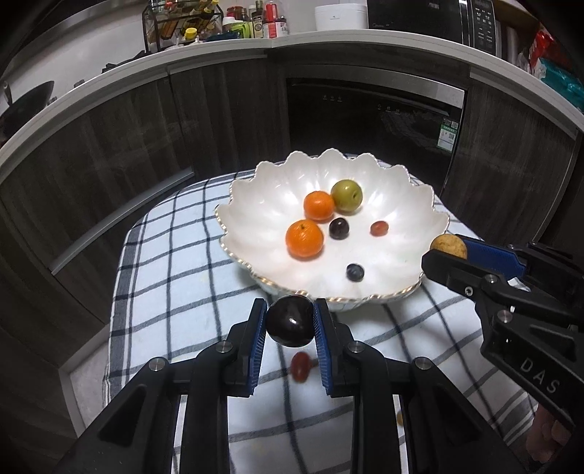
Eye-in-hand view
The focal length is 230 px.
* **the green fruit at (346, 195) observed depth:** 30.3 cm
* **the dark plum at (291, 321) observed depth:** 10.5 cm
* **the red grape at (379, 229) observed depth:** 28.3 cm
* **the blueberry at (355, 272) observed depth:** 23.8 cm
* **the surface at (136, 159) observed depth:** 48.2 cm
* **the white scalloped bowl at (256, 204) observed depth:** 31.5 cm
